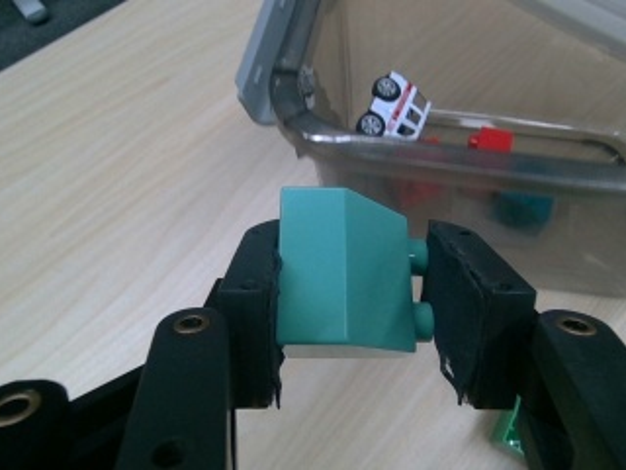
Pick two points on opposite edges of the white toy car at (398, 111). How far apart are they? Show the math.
True size ≈ 3.6 cm
Endpoints: (371, 99), (423, 122)
Size in pixels = √((423 - 371)² + (122 - 99)²) = 57 px
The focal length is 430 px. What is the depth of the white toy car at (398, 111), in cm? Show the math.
Depth = focal length × true size / size in pixels = 430 × 3.6 / 57 = 27.2 cm
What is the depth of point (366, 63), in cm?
33.9
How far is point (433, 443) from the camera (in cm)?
21.4
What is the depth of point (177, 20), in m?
0.377
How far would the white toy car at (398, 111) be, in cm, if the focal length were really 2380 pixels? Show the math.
Depth = focal length × true size / size in pixels = 2380 × 3.6 / 57 = 150.3 cm
